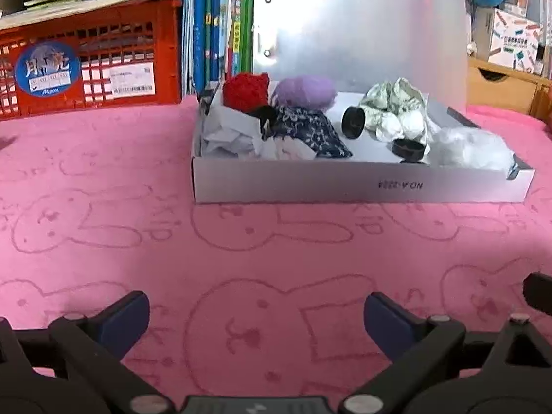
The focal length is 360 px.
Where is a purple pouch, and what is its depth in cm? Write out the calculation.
Position in the image: (305, 91)
Edges: (275, 87), (335, 96)
Size in pixels = sqrt((335 - 275)^2 + (96 - 87)^2) = 61 px
Actual size: about 6.6 cm
Distance = focal length * actual size / size in pixels = 360 * 6.6 / 61 = 39.0 cm
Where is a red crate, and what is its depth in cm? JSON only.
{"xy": [107, 39], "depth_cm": 40.7}
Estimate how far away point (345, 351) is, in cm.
16.1
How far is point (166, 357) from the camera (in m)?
0.155
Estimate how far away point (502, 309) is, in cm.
17.8
